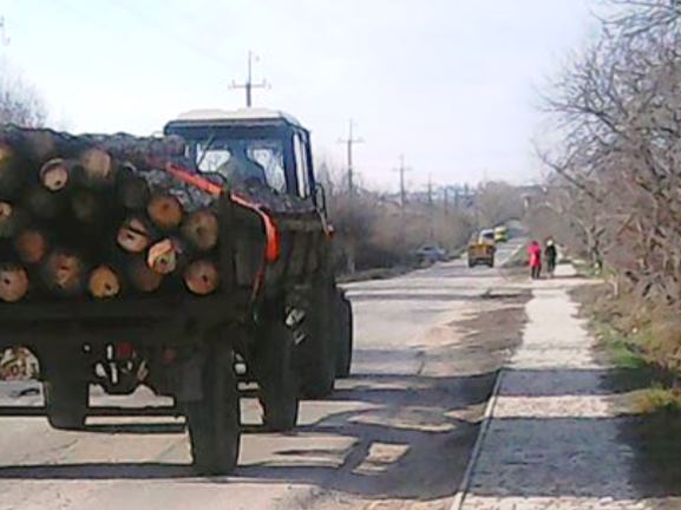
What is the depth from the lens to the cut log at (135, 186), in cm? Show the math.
Opposite edges: (130, 168), (131, 210)
Real size across the line of sight: about 29.9 cm
Apparent size = sqrt((131 - 130)^2 + (210 - 168)^2) = 42 px
Focal length: about 1440 px
Depth = focal length * real size / apparent size = 1440 * 29.9 / 42 = 1025.1 cm
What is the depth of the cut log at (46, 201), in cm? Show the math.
Opposite edges: (23, 203), (64, 203)
Real size across the line of sight: about 28.5 cm
Apparent size = 64 - 23 = 41 px
Depth = focal length * real size / apparent size = 1440 * 28.5 / 41 = 1001.0 cm
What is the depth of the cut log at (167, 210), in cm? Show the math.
Opposite edges: (146, 211), (184, 211)
Real size across the line of sight: about 26.4 cm
Apparent size = 184 - 146 = 38 px
Depth = focal length * real size / apparent size = 1440 * 26.4 / 38 = 1000.4 cm
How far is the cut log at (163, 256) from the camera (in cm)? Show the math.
Opposite edges: (163, 239), (163, 275)
Real size across the line of sight: about 24.5 cm
Apparent size = 275 - 239 = 36 px
Depth = focal length * real size / apparent size = 1440 * 24.5 / 36 = 980.0 cm
